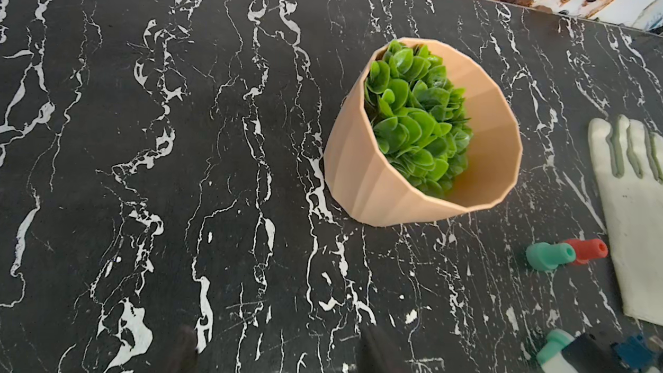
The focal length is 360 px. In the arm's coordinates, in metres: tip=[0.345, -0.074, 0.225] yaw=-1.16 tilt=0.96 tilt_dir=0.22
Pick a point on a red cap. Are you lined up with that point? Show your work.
Red cap: pixel (590, 250)
Spot straight below the gripper: (210, 339)
Gap right in the image ≈ 0.372 m
Gap up in the image ≈ 0.073 m
Image right, in the arm's axes = (cos(yaw), sin(yaw)) = (cos(-1.16), sin(-1.16)) = (0.399, -0.917)
Image up, in the arm's axes = (-sin(yaw), cos(yaw)) = (0.917, 0.399)
Move = gap right × image right + gap up × image up = 0.372 × (0.399, -0.917) + 0.073 × (0.917, 0.399) = (0.215, -0.312) m
New position = tip + move = (0.345, -0.074) + (0.215, -0.312) = (0.560, -0.386) m
Length of the move = √(0.215² + (-0.312)²) = 0.379 m
Lined up (within 0.02 m)? 0.379 ≥ 0.02, so no
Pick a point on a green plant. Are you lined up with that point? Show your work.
Green plant: pixel (413, 102)
Spot straight below the gripper: (210, 339)
Gap right in the image ≈ 0.118 m
Gap up in the image ≈ 0.138 m
Image right, in the arm's axes = (cos(yaw), sin(yaw)) = (cos(-1.16), sin(-1.16)) = (0.399, -0.917)
Image up, in the arm's axes = (-sin(yaw), cos(yaw)) = (0.917, 0.399)
Move = gap right × image right + gap up × image up = 0.118 × (0.399, -0.917) + 0.138 × (0.917, 0.399) = (0.174, -0.053) m
New position = tip + move = (0.345, -0.074) + (0.174, -0.053) = (0.519, -0.127) m
Length of the move = √(0.174² + (-0.053)²) = 0.182 m
Lined up (within 0.02 m)? 0.182 ≥ 0.02, so no
